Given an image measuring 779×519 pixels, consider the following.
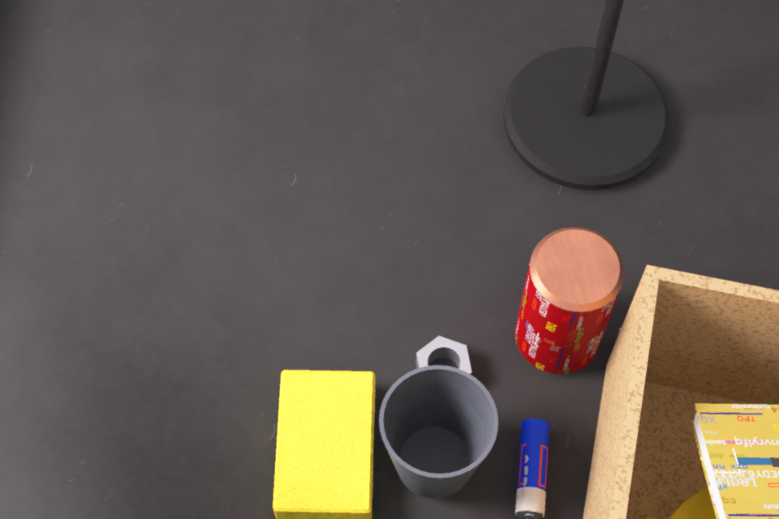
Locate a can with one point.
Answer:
[568, 299]

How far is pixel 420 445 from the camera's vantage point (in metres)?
0.94

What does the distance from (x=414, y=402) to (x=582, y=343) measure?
129mm

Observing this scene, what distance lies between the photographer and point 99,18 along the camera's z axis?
1130mm

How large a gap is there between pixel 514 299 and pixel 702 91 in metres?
0.26

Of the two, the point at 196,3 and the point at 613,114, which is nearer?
the point at 613,114

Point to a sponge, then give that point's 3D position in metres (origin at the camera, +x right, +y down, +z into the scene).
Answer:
(324, 445), at (-0.046, 0.134, 0.915)

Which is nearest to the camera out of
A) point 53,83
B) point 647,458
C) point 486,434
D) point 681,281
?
point 681,281

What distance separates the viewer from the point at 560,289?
34.38 inches

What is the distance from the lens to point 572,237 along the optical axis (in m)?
0.89

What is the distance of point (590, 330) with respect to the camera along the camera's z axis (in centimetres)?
90.3

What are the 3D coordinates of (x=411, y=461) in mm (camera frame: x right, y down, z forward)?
(16, 149, 940)

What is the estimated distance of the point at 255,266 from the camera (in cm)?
101.8

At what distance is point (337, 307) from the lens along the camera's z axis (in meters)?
1.00

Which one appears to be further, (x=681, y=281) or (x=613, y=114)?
(x=613, y=114)

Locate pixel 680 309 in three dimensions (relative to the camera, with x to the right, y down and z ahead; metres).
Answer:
(0.195, 0.034, 0.853)

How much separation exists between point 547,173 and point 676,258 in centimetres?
12.5

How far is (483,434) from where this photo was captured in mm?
895

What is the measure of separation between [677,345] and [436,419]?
7.23 inches
